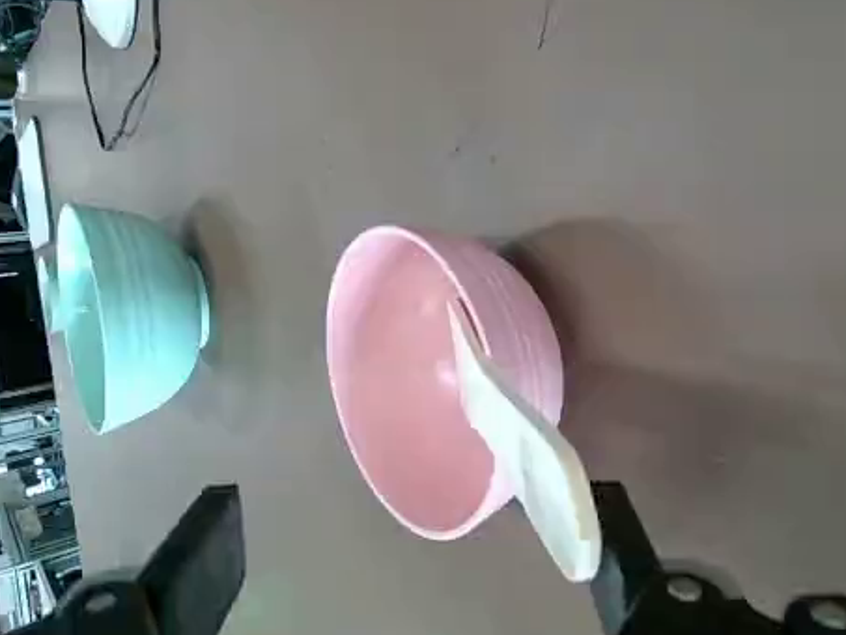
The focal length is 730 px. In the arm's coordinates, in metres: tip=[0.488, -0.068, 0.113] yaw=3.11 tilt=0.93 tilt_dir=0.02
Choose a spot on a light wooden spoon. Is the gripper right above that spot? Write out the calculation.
Light wooden spoon: at (521, 447)
Going straight down, the gripper lands at: (523, 459)
Gap right in the image ≈ 0.006 m
Gap up in the image ≈ 0.007 m
Image right, in the arm's axes = (cos(yaw), sin(yaw)) = (cos(3.11), sin(3.11)) = (-1.000, 0.032)
Image up, in the arm's axes = (-sin(yaw), cos(yaw)) = (-0.032, -1.000)
Move = gap right × image right + gap up × image up = 0.006 × (-1.000, 0.032) + 0.007 × (-0.032, -1.000) = (-0.006, -0.007) m
Goal = tip + move = (0.488, -0.068) + (-0.006, -0.007) = (0.482, -0.075) m
Length of the move = √((-0.006)² + (-0.007)²) = 0.009 m
Lined up (within 0.02 m)? 0.009 < 0.02, so yes
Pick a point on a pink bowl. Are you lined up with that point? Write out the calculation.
Pink bowl: at (421, 381)
Going straight down, the gripper lands at: (523, 459)
Gap right in the image ≈ -0.141 m
Gap up in the image ≈ -0.033 m (measured parallel to the ground, though from here the point appears above the landing spot)
Image right, in the arm's axes = (cos(yaw), sin(yaw)) = (cos(3.11), sin(3.11)) = (-1.000, 0.032)
Image up, in the arm's axes = (-sin(yaw), cos(yaw)) = (-0.032, -1.000)
Move = gap right × image right + gap up × image up = -0.141 × (-1.000, 0.032) + (-0.033) × (-0.032, -1.000) = (0.142, 0.028) m
Goal = tip + move = (0.488, -0.068) + (0.142, 0.028) = (0.630, -0.040) m
Length of the move = √(0.142² + 0.028²) = 0.145 m
Lined up (within 0.02 m)? 0.145 ≥ 0.02, so no
